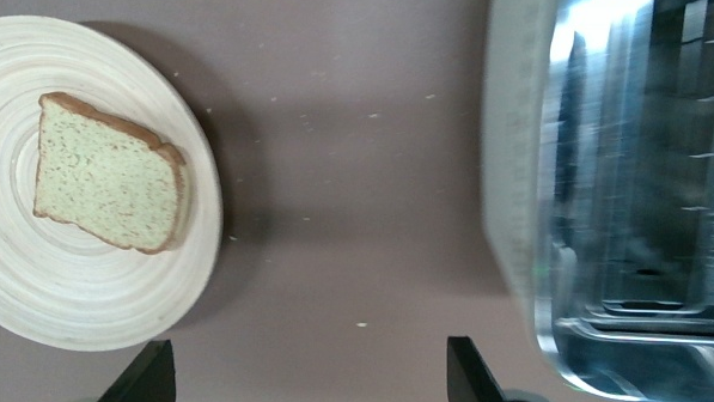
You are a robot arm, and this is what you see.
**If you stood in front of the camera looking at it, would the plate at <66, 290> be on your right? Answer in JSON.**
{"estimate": "yes"}

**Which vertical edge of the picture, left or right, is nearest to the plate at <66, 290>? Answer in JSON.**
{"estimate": "left"}

